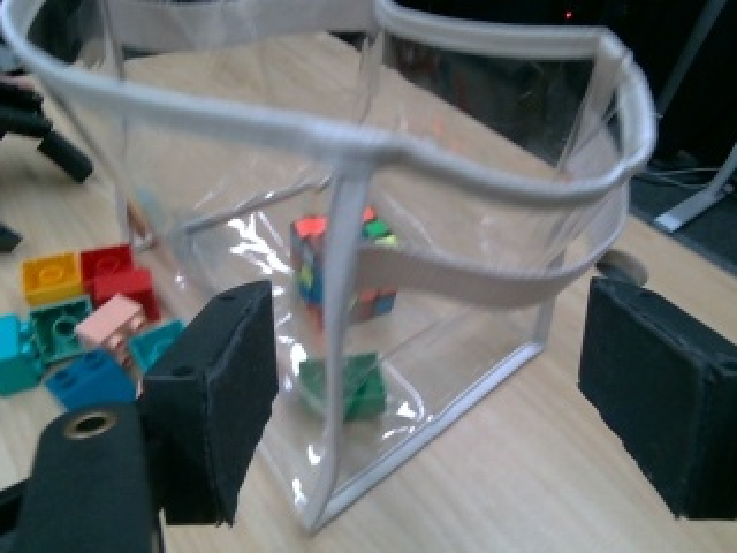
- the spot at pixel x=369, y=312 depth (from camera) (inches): 14
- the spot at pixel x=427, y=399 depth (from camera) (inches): 12
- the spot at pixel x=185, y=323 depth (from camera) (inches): 13
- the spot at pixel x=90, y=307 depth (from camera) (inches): 12
